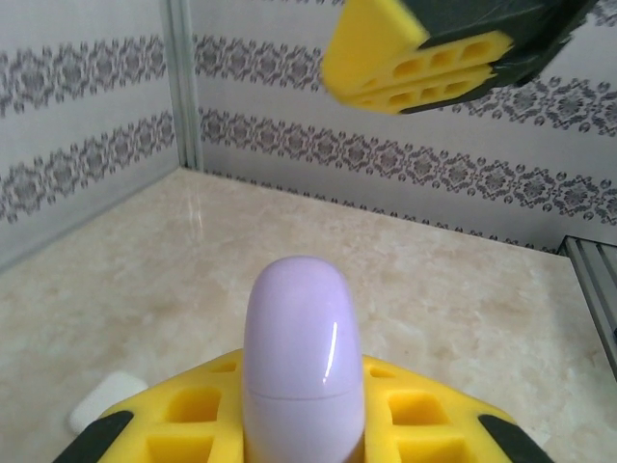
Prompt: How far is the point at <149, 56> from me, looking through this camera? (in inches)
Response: 26.0

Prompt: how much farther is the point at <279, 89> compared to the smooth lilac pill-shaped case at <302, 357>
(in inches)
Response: 24.6

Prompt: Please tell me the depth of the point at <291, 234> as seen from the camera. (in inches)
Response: 22.9

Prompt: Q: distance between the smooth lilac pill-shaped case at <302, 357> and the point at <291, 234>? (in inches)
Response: 20.7

